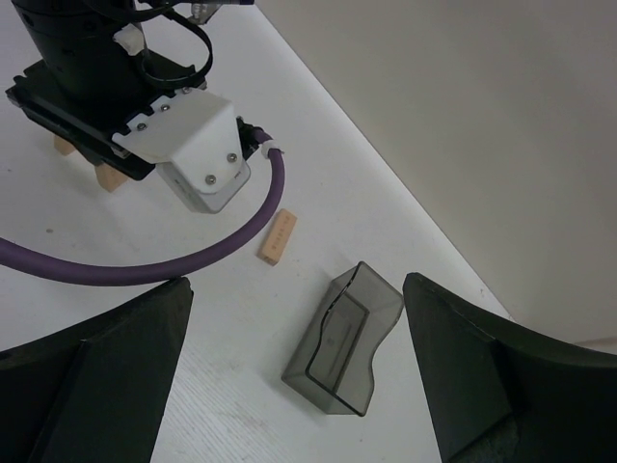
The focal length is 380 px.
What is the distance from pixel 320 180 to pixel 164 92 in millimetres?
356

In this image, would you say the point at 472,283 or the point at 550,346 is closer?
the point at 550,346

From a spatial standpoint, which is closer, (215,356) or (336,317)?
(215,356)

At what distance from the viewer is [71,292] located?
0.347m

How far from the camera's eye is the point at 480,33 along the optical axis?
48.7cm

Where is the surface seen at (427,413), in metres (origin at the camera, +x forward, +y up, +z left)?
(0.510, -0.241, -0.158)

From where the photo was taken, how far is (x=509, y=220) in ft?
1.972

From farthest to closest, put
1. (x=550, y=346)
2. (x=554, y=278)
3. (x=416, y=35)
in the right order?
(x=554, y=278) → (x=416, y=35) → (x=550, y=346)

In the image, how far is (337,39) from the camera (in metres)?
0.605

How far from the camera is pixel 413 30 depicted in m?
0.533

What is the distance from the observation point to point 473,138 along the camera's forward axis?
1.854 feet

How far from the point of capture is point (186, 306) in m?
0.145

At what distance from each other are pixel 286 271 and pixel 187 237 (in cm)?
12.7

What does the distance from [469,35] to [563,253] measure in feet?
1.151

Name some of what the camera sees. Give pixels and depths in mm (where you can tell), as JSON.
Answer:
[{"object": "loose tan block", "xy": [277, 236], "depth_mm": 477}, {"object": "purple cable", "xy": [147, 269]}, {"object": "translucent dark grey plastic container", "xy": [344, 340], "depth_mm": 482}]

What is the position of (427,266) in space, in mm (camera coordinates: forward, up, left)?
(627, -53, -193)

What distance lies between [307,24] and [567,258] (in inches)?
21.89

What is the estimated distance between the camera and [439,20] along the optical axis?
507 millimetres
